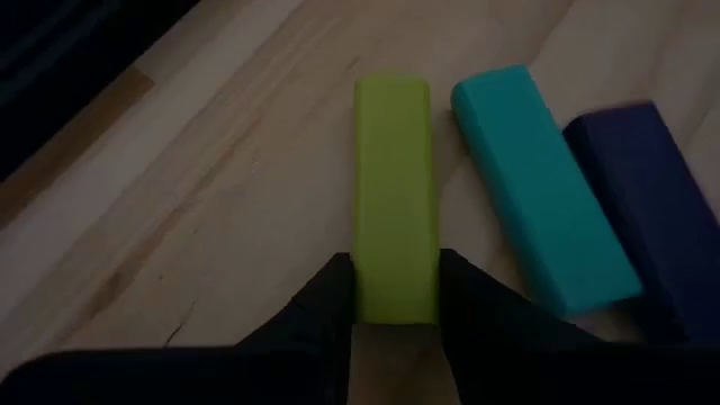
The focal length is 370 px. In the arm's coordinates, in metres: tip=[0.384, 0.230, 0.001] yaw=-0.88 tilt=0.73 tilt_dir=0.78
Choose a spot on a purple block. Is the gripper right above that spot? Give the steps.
Purple block: at (636, 192)
Where the gripper would land: (396, 269)
Gap right in the image ~ 0.063 m
Gap up in the image ~ 0.014 m
Image right, in the arm's axes = (cos(yaw), sin(yaw)) = (cos(-0.88), sin(-0.88)) = (0.637, -0.771)
Image up, in the arm's axes = (-sin(yaw), cos(yaw)) = (0.771, 0.637)
Move = gap right * image right + gap up * image up = 0.063 * (0.637, -0.771) + 0.014 * (0.771, 0.637) = (0.051, -0.040) m
Goal = tip + move = (0.384, 0.230) + (0.051, -0.040) = (0.435, 0.190) m
Length of the move = sqrt(0.051**2 + (-0.040)**2) = 0.065 m
Lined up (within 0.02 m)? 0.065 >= 0.02, so no
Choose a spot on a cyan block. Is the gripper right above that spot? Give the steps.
Cyan block: at (540, 203)
Where the gripper would land: (396, 269)
Gap right in the image ~ 0.037 m
Gap up in the image ~ 0.012 m
Image right, in the arm's axes = (cos(yaw), sin(yaw)) = (cos(-0.88), sin(-0.88)) = (0.637, -0.771)
Image up, in the arm's axes = (-sin(yaw), cos(yaw)) = (0.771, 0.637)
Move = gap right * image right + gap up * image up = 0.037 * (0.637, -0.771) + 0.012 * (0.771, 0.637) = (0.033, -0.021) m
Goal = tip + move = (0.384, 0.230) + (0.033, -0.021) = (0.417, 0.209) m
Length of the move = sqrt(0.033**2 + (-0.021)**2) = 0.039 m
Lined up (within 0.02 m)? 0.039 >= 0.02, so no
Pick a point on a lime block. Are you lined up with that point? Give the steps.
Lime block: at (393, 197)
Where the gripper would land: (396, 269)
Gap right in the image ~ 0.000 m
Gap up in the image ~ 0.016 m
Image right, in the arm's axes = (cos(yaw), sin(yaw)) = (cos(-0.88), sin(-0.88)) = (0.637, -0.771)
Image up, in the arm's axes = (-sin(yaw), cos(yaw)) = (0.771, 0.637)
Move = gap right * image right + gap up * image up = 0.000 * (0.637, -0.771) + 0.016 * (0.771, 0.637) = (0.012, 0.010) m
Goal = tip + move = (0.384, 0.230) + (0.012, 0.010) = (0.396, 0.240) m
Length of the move = sqrt(0.012**2 + 0.010**2) = 0.016 m
Lined up (within 0.02 m)? 0.016 < 0.02, so yes
